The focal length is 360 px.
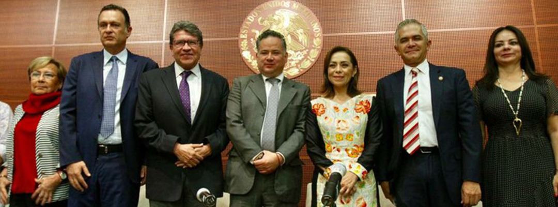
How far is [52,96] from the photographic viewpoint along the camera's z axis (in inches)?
92.8

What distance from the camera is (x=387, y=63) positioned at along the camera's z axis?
391cm

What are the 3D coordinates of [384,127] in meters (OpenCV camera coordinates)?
(0.61, 0.14, 2.08)

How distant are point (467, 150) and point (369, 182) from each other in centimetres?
53

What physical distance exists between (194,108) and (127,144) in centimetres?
42

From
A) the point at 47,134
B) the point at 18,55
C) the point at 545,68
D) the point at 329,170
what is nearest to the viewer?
the point at 329,170

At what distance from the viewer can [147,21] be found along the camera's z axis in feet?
14.0

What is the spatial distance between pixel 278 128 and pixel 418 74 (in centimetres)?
86

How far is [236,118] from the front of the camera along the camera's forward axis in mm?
2014

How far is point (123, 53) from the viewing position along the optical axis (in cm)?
226

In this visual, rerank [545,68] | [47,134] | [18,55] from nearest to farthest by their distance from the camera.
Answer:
[47,134]
[545,68]
[18,55]

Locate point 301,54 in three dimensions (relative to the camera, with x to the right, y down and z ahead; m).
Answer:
(0.25, -0.53, 3.95)

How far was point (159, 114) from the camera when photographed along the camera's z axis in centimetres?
202

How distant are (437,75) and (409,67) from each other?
0.53 ft

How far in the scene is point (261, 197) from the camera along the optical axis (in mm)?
1912

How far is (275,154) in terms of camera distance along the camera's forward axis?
189 cm

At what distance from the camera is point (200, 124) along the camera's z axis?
79.2 inches

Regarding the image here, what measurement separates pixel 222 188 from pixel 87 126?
830 mm

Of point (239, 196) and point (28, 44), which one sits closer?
point (239, 196)

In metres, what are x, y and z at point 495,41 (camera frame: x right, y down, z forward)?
(1.30, -0.37, 2.16)

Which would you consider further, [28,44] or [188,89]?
[28,44]

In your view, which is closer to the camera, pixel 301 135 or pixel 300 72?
pixel 301 135

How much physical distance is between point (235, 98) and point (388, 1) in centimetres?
265
